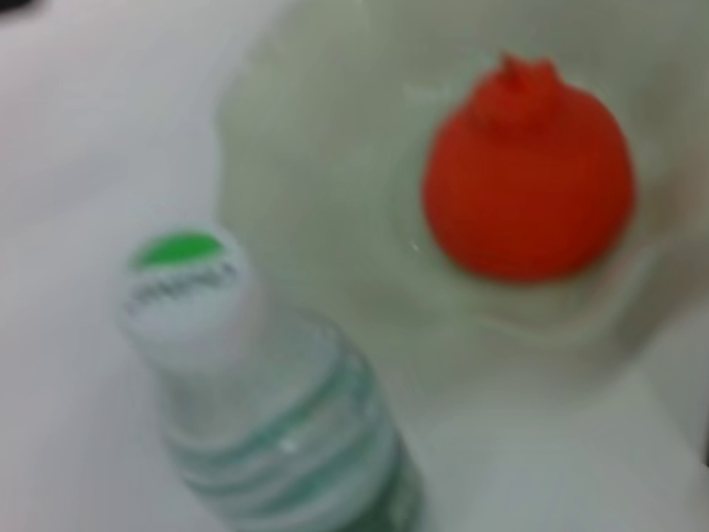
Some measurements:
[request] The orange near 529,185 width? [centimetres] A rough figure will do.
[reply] Looks like 8 centimetres.
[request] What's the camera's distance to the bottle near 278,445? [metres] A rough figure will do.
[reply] That's 0.26 metres.
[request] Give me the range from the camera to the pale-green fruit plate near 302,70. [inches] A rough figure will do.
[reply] Somewhere near 18 inches.
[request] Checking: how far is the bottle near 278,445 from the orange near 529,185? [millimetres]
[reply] The distance is about 152 millimetres.
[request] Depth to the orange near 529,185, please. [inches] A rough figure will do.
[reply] Depth: 15 inches.
